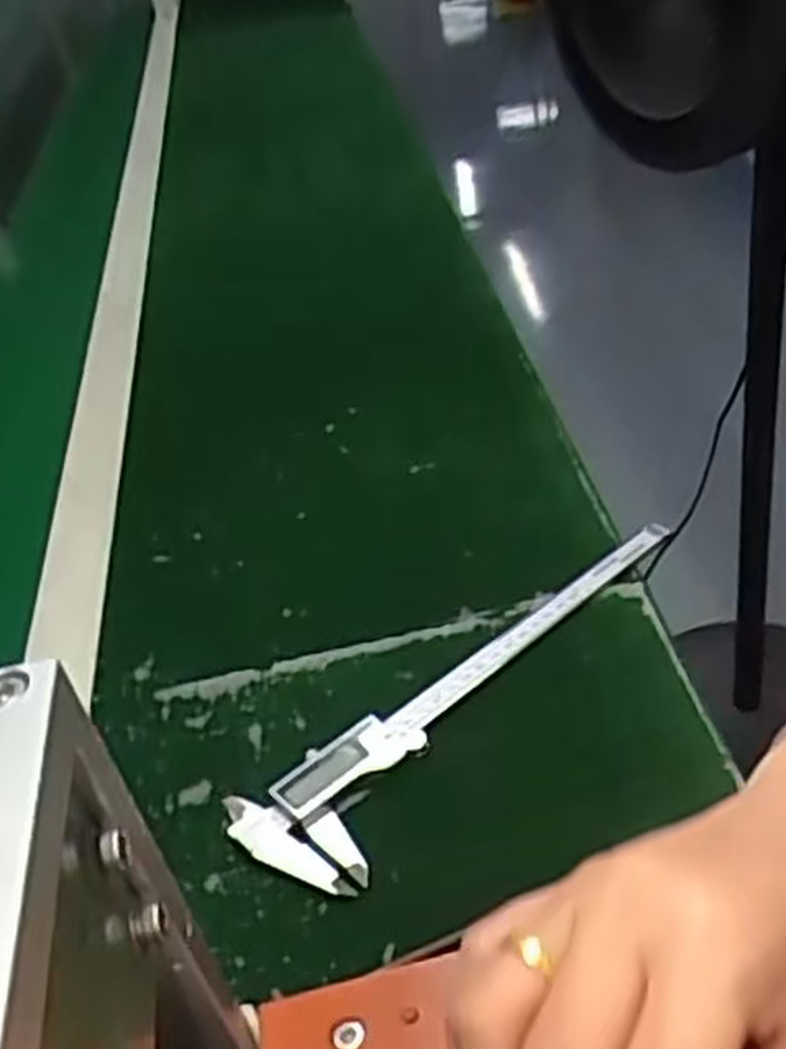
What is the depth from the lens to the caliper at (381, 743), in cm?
54.0
